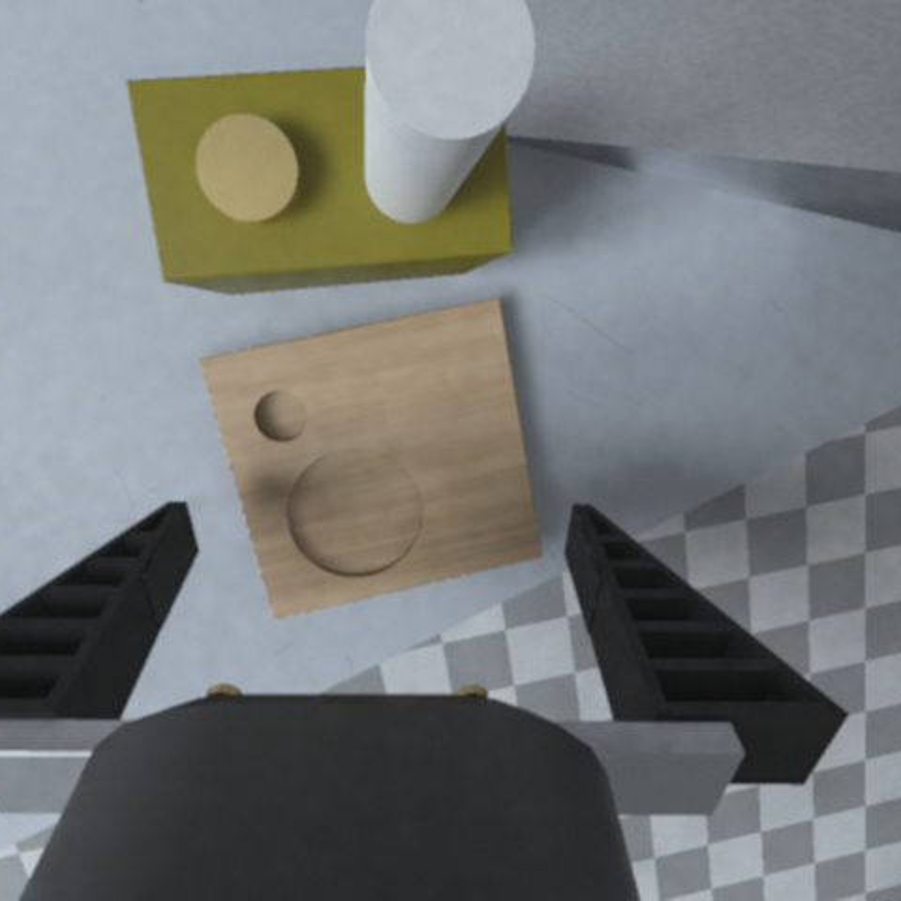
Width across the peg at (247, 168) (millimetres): 16 millimetres
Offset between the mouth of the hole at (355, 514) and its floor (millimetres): 3 millimetres
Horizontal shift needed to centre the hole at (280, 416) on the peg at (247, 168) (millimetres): 50 millimetres
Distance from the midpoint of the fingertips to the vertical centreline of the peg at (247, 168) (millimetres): 77 millimetres
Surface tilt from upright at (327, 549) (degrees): 90 degrees
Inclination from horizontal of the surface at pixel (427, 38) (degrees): 0 degrees
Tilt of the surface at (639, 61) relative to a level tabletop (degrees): 22 degrees
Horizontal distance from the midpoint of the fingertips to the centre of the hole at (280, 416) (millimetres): 36 millimetres
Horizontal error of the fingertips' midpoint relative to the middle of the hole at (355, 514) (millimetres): 8 millimetres
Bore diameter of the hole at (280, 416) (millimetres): 14 millimetres
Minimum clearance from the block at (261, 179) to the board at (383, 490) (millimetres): 8 millimetres
